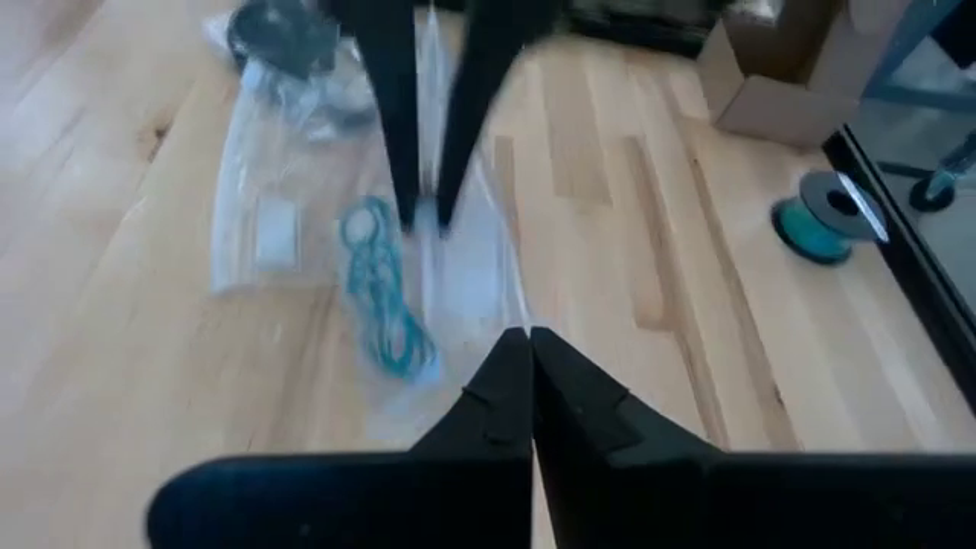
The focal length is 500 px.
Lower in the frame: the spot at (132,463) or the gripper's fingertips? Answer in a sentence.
In the frame, the spot at (132,463) appears lower than the gripper's fingertips.
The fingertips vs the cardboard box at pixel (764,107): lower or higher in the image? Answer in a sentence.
In the image, the fingertips appear lower than the cardboard box at pixel (764,107).
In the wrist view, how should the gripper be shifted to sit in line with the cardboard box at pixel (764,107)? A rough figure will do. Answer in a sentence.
Adjust 23 cm to the right and 4 cm up.
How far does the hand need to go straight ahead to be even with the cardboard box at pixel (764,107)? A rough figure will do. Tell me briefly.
About 35 cm, forward only.
